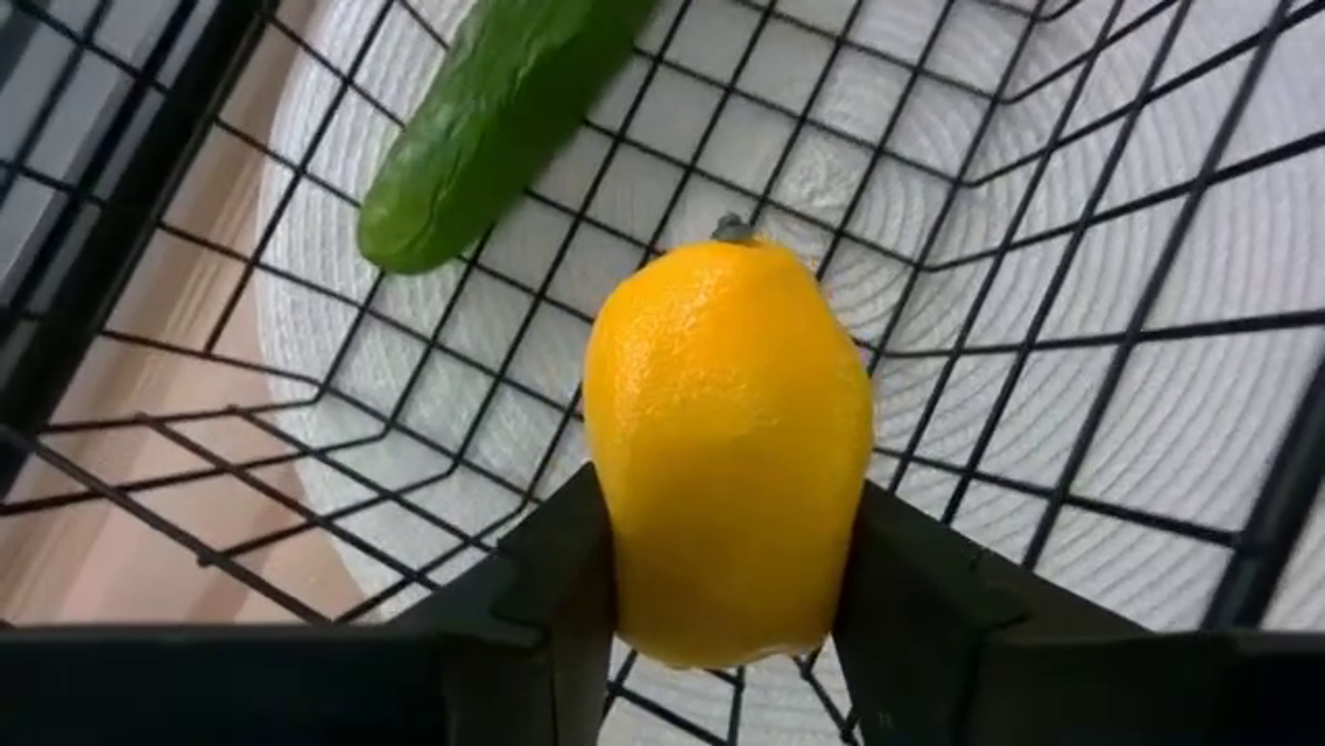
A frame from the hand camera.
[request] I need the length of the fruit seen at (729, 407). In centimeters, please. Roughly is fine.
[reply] 6 centimeters
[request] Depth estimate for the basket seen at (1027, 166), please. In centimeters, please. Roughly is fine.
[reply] 20 centimeters
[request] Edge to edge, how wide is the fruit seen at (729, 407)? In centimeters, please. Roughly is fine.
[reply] 4 centimeters
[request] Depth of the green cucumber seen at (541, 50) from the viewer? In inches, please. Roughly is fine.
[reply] 7 inches
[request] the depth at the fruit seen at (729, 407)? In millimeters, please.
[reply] 81 millimeters
